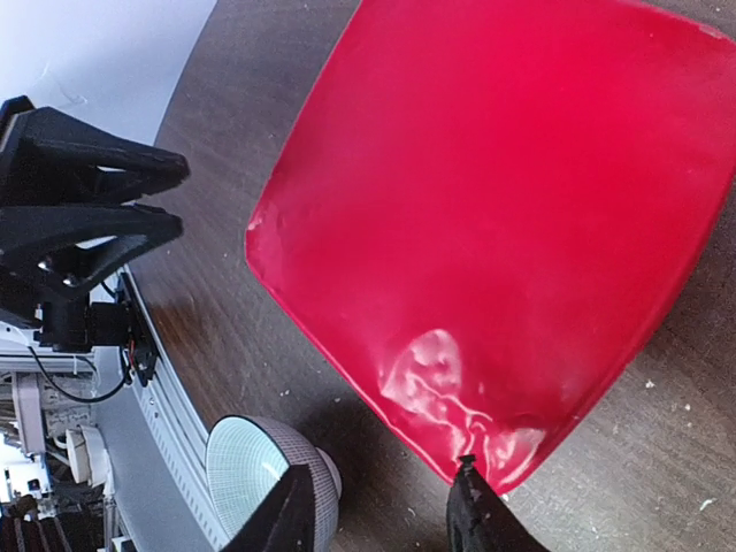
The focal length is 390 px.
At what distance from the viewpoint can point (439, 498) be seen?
0.625 ft

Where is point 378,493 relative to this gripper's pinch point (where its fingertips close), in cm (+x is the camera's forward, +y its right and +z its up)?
(12.3, 0.2, -8.2)

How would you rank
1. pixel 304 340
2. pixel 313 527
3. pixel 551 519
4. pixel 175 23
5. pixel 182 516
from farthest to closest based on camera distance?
1. pixel 175 23
2. pixel 182 516
3. pixel 304 340
4. pixel 551 519
5. pixel 313 527

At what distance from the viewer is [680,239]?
0.280ft

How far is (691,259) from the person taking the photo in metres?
0.08

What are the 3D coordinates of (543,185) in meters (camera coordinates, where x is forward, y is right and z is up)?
(0.114, 0.054, 0.028)

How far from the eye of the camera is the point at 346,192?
0.17 metres

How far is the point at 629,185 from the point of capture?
0.10m

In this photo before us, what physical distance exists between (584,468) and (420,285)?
0.12 meters

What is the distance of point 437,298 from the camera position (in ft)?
0.44

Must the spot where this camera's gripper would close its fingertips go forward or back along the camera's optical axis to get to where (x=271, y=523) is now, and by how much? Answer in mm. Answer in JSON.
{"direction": "back", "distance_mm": 28}

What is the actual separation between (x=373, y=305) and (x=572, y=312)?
0.247ft

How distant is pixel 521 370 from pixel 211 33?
0.57 m

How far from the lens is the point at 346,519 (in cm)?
22.9

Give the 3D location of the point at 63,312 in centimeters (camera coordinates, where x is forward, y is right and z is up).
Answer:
(38.6, -39.3, -4.9)

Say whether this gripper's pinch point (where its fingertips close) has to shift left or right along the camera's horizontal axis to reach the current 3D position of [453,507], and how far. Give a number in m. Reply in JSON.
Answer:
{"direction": "right", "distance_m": 0.017}

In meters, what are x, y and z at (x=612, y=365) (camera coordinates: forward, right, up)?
(0.095, 0.068, -0.026)

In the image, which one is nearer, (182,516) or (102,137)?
(102,137)

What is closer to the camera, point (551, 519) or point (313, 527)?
point (313, 527)

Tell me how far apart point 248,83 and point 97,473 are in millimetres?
782

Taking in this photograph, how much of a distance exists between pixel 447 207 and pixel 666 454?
0.477 feet

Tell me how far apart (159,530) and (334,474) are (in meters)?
0.45

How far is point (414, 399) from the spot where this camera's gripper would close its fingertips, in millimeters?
46

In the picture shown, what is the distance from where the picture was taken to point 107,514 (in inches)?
23.52

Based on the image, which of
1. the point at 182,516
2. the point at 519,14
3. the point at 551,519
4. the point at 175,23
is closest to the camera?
the point at 519,14

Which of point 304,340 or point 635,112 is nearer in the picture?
point 635,112

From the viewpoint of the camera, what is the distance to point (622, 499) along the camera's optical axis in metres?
0.13
